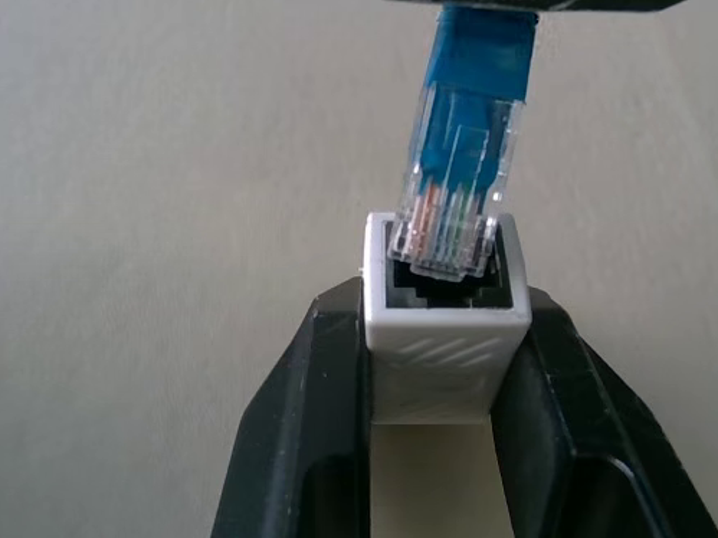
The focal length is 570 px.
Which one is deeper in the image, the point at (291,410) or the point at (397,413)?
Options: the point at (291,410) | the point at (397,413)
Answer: the point at (397,413)
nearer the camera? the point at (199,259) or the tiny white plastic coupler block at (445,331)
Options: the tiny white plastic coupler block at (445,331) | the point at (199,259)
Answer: the tiny white plastic coupler block at (445,331)
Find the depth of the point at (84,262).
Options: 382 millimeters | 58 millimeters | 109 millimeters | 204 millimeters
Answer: 109 millimeters
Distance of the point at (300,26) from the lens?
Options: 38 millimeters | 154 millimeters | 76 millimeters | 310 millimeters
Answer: 154 millimeters
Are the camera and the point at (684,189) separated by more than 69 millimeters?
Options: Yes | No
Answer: Yes
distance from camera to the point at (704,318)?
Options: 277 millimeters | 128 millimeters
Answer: 128 millimeters
